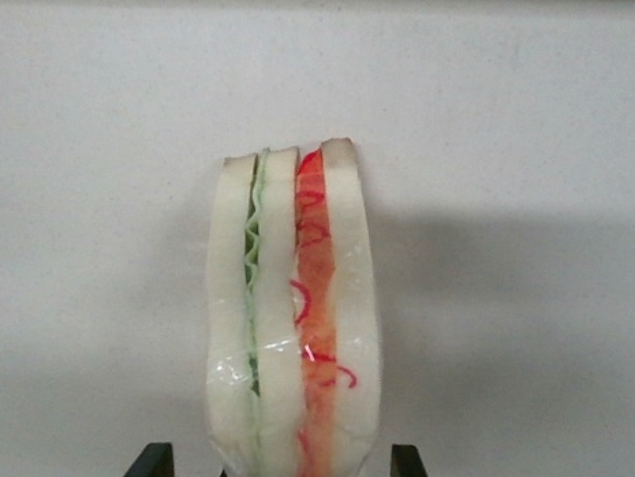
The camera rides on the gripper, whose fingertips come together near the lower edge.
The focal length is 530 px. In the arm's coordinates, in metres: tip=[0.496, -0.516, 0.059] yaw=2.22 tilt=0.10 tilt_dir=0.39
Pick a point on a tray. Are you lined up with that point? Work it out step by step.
Tray: pixel (553, 129)
Where the gripper would land: (285, 464)
Gap right in the picture ~ 0.093 m
Gap up in the picture ~ 0.100 m
Picture right, in the arm's axes = (cos(yaw), sin(yaw)) = (cos(2.22), sin(2.22)) = (-0.605, 0.797)
Picture up, in the arm's axes = (-sin(yaw), cos(yaw)) = (-0.797, -0.605)
Move = gap right * picture right + gap up * picture up = 0.093 * (-0.605, 0.797) + 0.100 * (-0.797, -0.605) = (-0.136, 0.014) m
Goal = tip + move = (0.496, -0.516) + (-0.136, 0.014) = (0.360, -0.502) m
Length of the move = sqrt((-0.136)**2 + 0.014**2) = 0.137 m
Lined up (within 0.02 m)? 0.137 >= 0.02, so no
